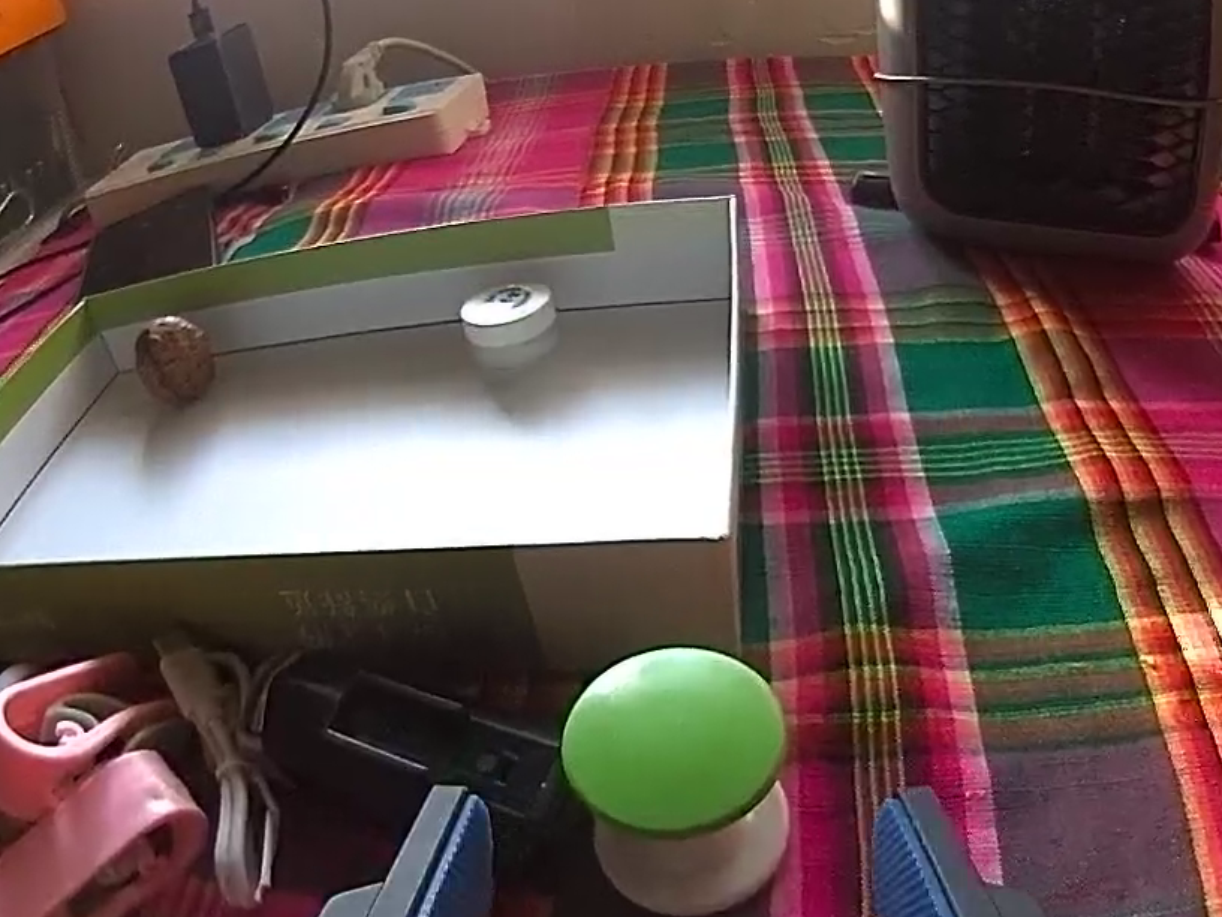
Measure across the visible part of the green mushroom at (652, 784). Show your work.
Physical size ≈ 3.0 cm
Opposite edges: (571, 788), (780, 778)
Size in pixels = √((780 − 571)² + (788 − 778)²) = 209 px
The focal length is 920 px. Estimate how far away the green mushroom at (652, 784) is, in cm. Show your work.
Distance from the camera = focal length × physical size ÷ size in pixels = 920 × 3.0 ÷ 209 = 13.2 cm
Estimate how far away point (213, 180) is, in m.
0.44
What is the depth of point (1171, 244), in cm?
25.8
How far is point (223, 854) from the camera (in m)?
0.14
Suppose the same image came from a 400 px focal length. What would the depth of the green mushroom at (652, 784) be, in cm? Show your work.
Distance from the camera = focal length × physical size ÷ size in pixels = 400 × 3.0 ÷ 209 = 5.7 cm
